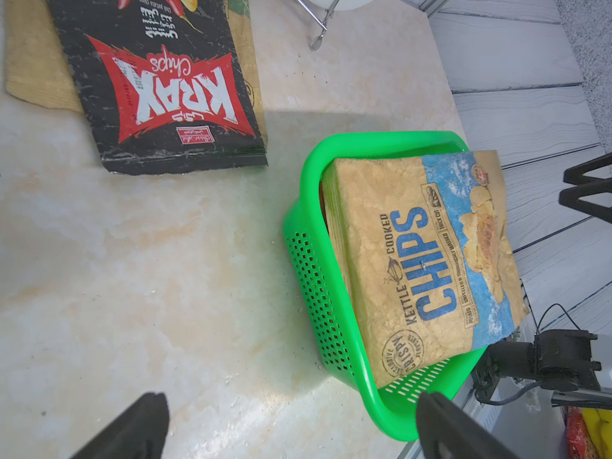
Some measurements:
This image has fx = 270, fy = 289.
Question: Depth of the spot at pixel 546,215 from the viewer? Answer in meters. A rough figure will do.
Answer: I'd say 0.72 m.

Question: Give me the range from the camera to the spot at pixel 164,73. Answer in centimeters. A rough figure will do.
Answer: Estimated at 24 cm.

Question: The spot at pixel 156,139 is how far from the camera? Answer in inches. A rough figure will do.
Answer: It's about 9 in away.

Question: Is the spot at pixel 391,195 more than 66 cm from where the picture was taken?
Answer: nope

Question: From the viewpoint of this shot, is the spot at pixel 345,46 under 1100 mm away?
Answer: yep

